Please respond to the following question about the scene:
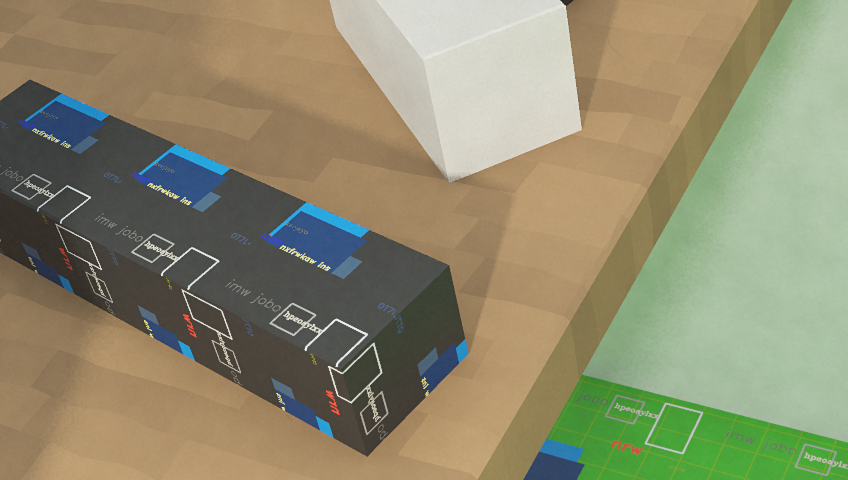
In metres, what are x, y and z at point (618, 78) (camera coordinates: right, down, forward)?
(0.069, -0.057, 0.551)

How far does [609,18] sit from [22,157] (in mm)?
219

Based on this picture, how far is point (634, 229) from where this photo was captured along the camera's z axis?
503 mm

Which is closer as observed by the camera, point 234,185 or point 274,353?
point 274,353

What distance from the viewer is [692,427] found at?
5.374 ft

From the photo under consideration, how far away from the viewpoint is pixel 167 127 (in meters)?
0.575

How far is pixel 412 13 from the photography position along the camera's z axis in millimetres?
508

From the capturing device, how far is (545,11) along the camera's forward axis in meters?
0.497

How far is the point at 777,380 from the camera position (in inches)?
62.06

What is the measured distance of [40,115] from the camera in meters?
0.527

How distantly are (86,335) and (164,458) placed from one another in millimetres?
65

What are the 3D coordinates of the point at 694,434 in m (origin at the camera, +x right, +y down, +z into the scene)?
(0.284, 0.204, 1.631)

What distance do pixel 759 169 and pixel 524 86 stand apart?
929 millimetres

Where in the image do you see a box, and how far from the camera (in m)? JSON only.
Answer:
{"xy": [226, 267], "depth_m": 0.452}

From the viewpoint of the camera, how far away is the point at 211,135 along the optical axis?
56.7cm

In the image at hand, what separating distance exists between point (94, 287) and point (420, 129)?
0.122 metres

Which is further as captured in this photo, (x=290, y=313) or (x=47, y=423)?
(x=47, y=423)

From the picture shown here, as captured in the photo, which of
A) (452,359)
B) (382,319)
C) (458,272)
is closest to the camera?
(382,319)
